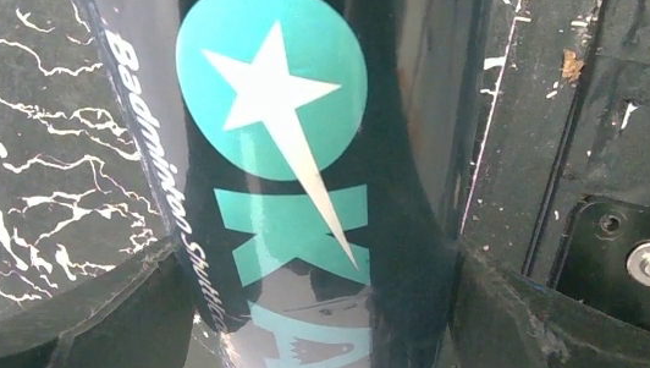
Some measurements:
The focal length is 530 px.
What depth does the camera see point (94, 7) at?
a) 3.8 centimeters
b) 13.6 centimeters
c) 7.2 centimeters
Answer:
c) 7.2 centimeters
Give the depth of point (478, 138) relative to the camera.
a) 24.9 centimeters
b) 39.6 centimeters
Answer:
a) 24.9 centimeters
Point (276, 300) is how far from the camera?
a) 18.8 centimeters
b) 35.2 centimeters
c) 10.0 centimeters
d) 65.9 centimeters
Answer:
c) 10.0 centimeters
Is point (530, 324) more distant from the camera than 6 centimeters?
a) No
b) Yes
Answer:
b) Yes
